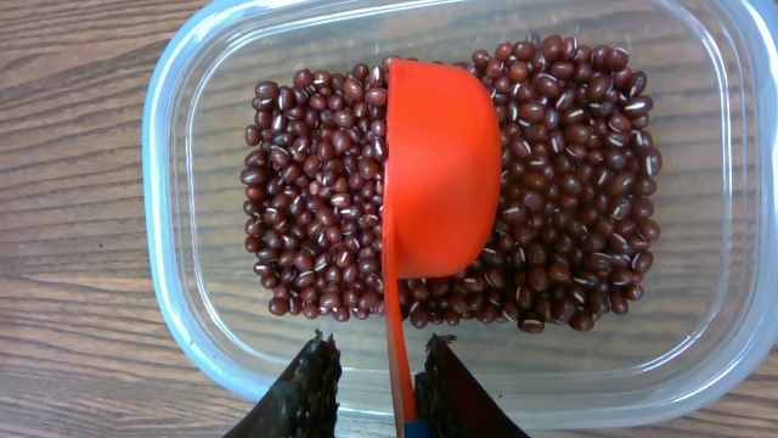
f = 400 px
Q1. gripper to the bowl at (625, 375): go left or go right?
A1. right

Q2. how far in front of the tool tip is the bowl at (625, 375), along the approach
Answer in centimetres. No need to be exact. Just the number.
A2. 5

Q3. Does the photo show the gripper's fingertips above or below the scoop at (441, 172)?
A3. below

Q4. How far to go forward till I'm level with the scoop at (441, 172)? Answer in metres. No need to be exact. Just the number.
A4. 0.01

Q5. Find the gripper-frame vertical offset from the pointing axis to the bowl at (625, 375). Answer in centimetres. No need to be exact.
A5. 5 down

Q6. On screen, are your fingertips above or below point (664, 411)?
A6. above

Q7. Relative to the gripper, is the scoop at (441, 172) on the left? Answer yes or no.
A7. no

